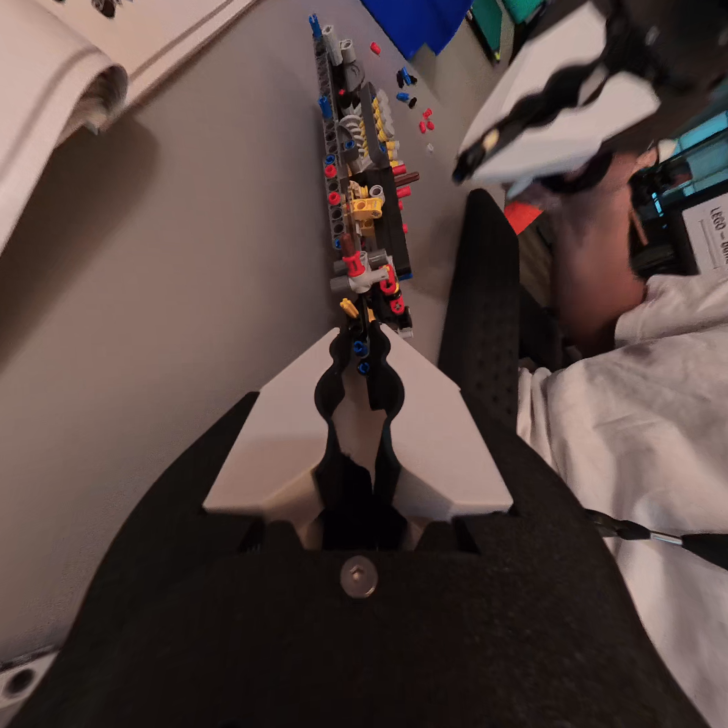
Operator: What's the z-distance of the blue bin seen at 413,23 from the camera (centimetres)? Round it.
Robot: approx. 32 centimetres
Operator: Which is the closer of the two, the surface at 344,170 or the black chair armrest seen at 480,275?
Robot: the surface at 344,170
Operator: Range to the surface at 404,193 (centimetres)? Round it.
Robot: approx. 18 centimetres
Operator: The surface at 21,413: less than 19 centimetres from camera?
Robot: yes
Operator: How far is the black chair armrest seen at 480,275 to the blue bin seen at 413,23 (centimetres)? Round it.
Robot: approx. 28 centimetres
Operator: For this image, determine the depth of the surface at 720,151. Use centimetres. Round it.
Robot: approx. 344 centimetres
